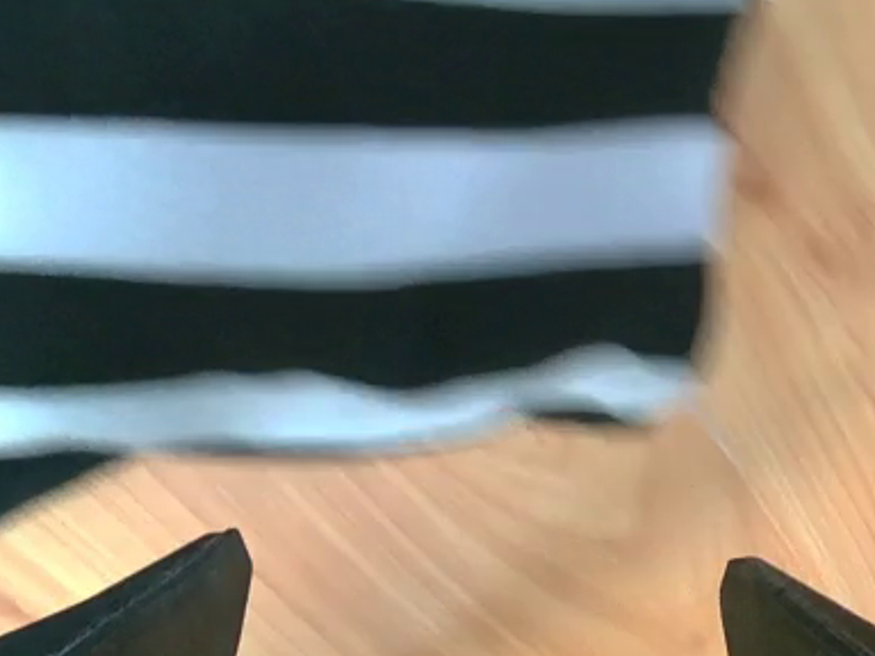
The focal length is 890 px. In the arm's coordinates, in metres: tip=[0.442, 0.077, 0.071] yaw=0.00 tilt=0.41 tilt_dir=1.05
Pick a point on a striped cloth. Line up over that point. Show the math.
Striped cloth: at (115, 176)
Spot straight below the gripper: (435, 424)
Error right in the picture: about -0.056 m
Error up in the picture: about 0.056 m
Picture right, in the arm's axes = (cos(yaw), sin(yaw)) = (cos(0.00), sin(0.00)) = (1.000, 0.000)
Picture up, in the arm's axes = (-sin(yaw), cos(yaw)) = (0.000, 1.000)
Move = error right * picture right + error up * picture up = -0.056 * (1.000, 0.000) + 0.056 * (0.000, 1.000) = (-0.056, 0.056) m
New position = tip + move = (0.442, 0.077) + (-0.056, 0.056) = (0.386, 0.133) m
Distance to move = sqrt((-0.056)^2 + 0.056^2) = 0.079 m
Lined up to begin with (within 0.02 m)? 0.079 >= 0.02, so no
